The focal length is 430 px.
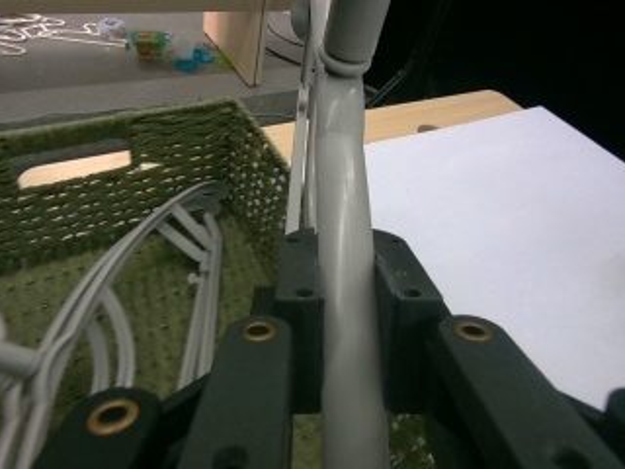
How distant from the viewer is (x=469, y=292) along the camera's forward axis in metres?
0.425

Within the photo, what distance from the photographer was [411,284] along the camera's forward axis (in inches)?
3.28

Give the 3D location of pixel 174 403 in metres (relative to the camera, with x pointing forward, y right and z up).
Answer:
(0.066, -0.022, -0.027)

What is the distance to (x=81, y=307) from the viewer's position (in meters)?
0.262

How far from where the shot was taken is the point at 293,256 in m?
0.095

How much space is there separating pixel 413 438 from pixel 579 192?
1.689ft

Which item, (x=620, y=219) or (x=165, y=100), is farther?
(x=165, y=100)

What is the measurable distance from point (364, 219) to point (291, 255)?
2.0 centimetres

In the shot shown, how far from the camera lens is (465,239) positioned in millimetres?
477

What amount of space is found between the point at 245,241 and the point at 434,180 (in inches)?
10.68

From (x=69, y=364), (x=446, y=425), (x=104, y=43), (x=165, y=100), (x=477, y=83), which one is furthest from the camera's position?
(x=104, y=43)

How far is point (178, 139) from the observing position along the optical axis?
0.349 metres

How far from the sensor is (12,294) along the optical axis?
1.041 ft

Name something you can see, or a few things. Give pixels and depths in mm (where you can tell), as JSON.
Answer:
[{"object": "pale plastic hanger", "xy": [340, 184]}, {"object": "green woven basket", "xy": [8, 210], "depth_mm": 309}]

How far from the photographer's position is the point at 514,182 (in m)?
0.578

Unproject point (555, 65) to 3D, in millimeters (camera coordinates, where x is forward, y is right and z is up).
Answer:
(1136, 649, 451)

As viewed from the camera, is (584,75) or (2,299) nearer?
(2,299)

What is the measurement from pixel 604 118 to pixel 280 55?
4.948 ft
